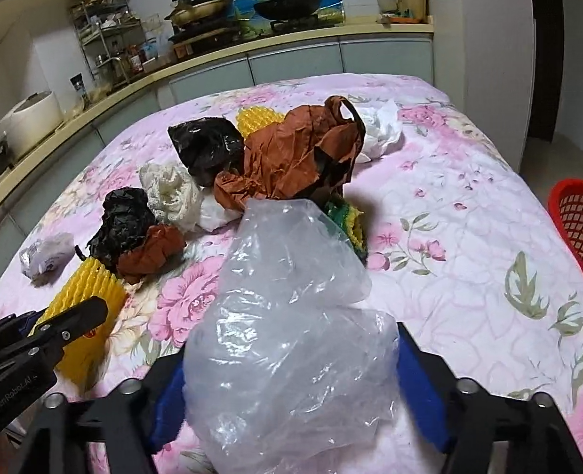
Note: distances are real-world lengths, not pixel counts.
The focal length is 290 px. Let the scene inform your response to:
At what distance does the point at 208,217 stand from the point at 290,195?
8.4cm

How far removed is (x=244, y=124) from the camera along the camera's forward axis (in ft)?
0.686

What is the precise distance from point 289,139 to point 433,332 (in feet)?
0.404

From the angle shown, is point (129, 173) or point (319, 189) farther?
point (129, 173)

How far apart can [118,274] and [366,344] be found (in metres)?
0.183

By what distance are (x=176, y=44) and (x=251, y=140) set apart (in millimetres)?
1269

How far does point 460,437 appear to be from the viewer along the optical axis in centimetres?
4.8

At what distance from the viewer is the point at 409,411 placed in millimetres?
94

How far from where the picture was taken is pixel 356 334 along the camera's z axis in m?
0.089

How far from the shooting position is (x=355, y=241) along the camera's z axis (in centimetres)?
14.0

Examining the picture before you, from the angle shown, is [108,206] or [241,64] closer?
[108,206]

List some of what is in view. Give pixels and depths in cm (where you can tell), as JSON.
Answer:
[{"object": "brown paper bag", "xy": [297, 154], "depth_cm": 15.3}, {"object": "crumpled clear plastic bag", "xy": [288, 323]}, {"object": "white net", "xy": [170, 191]}]

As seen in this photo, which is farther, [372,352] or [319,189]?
[319,189]

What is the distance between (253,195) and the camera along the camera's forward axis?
16.5cm

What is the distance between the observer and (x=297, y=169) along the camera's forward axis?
14.6 centimetres

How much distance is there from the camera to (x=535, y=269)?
12.1cm

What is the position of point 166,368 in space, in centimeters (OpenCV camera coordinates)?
(-4.2, 4.3, 8.3)

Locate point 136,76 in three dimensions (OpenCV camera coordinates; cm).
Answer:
(-78.0, -81.7, 114.3)
